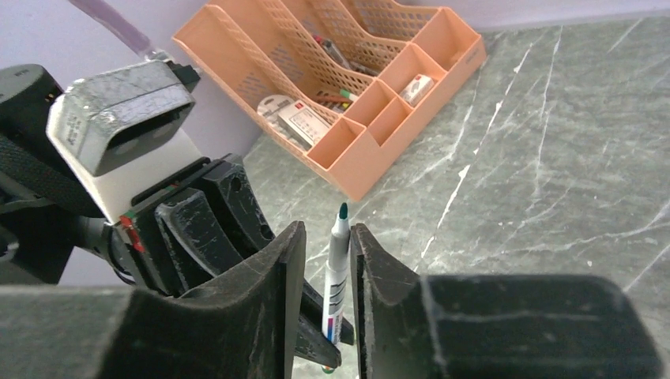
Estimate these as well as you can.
Distance of the spot at pixel [205, 122] relative to the spot at pixel [201, 43]?
Options: 278 mm | 181 mm
181 mm

What's the camera depth reading for the spot at pixel [205, 122]?
Options: 730 mm | 492 mm | 331 mm
730 mm

in the picture how much farther away the spot at pixel [464, 156] is than the spot at pixel [344, 360]
Options: 71 mm | 41 mm | 24 mm
71 mm

Determine the additional camera distance of the spot at pixel [201, 43] over the spot at pixel [152, 242].
Options: 2361 mm | 1346 mm | 437 mm | 767 mm
437 mm

How far does the spot at pixel [201, 121] lie from the point of view of this shot?
Options: 424 mm | 248 mm | 724 mm
724 mm

I want to know how far the spot at pixel [650, 249] is from the camera.
Options: 315 mm | 523 mm
315 mm

Distance from the spot at pixel [201, 121] to the spot at pixel [464, 156]?
Options: 539 mm | 301 mm
539 mm

